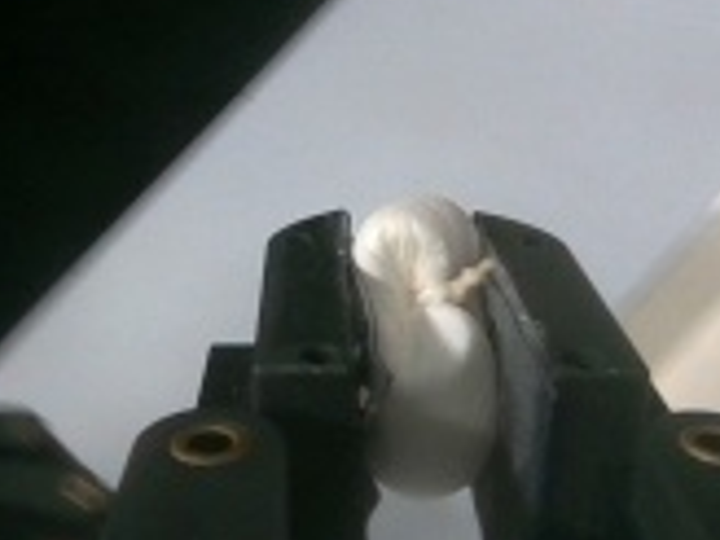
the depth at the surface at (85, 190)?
883 millimeters
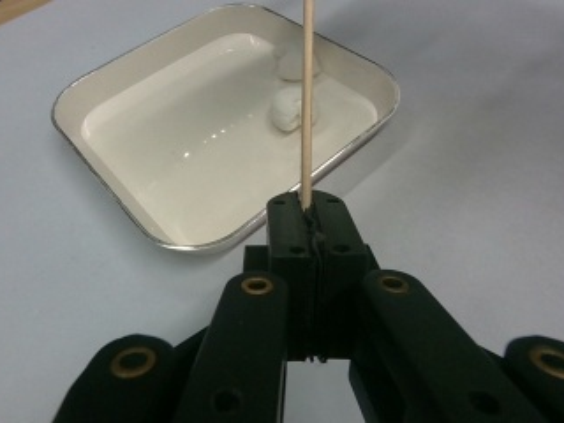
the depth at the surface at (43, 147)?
220 millimeters
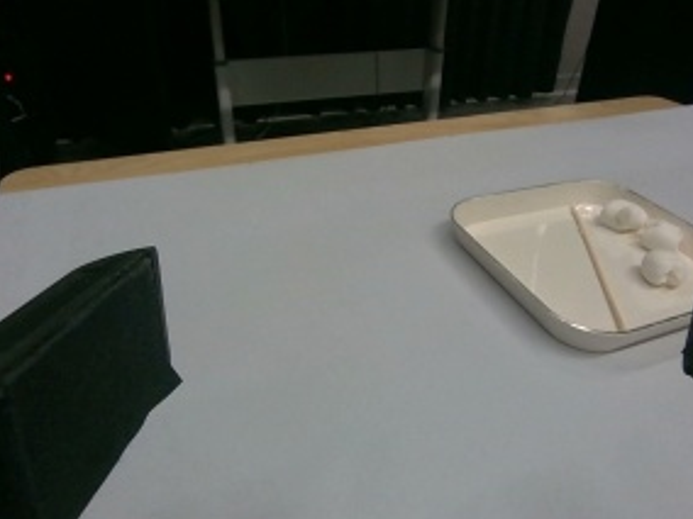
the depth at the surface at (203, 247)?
350 millimeters
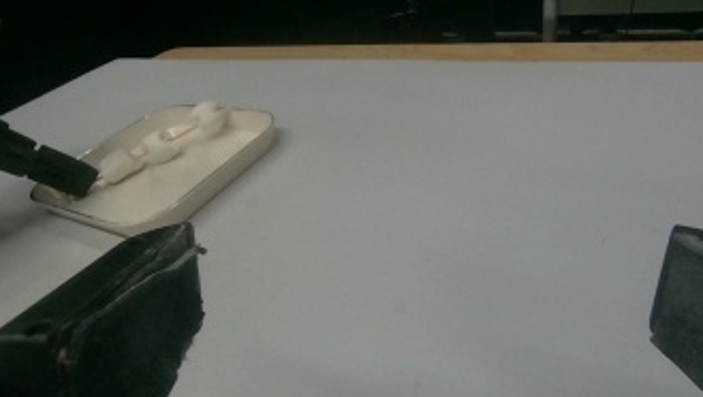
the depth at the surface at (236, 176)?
342 millimeters
